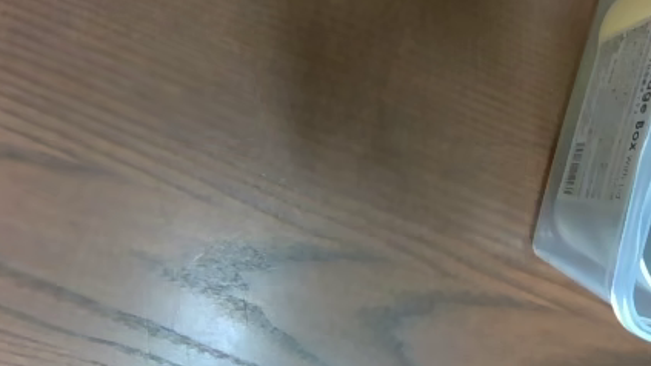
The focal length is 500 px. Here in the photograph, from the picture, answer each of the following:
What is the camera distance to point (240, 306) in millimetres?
264

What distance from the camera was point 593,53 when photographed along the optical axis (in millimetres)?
249

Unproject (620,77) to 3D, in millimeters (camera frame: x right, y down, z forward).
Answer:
(125, -45, 207)

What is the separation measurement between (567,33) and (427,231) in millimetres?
129

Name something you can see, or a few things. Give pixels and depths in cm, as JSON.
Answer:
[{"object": "printed label", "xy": [616, 96], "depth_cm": 20.7}]

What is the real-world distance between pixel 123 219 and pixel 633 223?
0.23 meters

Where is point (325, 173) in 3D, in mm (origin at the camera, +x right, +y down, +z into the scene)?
(0, -5, 262)

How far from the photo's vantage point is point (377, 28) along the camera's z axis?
259mm

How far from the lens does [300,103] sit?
0.26 metres

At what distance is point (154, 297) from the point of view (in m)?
0.26

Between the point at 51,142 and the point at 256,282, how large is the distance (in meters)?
0.12

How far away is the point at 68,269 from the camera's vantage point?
10.20 inches

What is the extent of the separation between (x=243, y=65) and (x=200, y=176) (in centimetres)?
6.0

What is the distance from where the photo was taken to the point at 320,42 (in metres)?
0.26

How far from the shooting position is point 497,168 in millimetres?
266
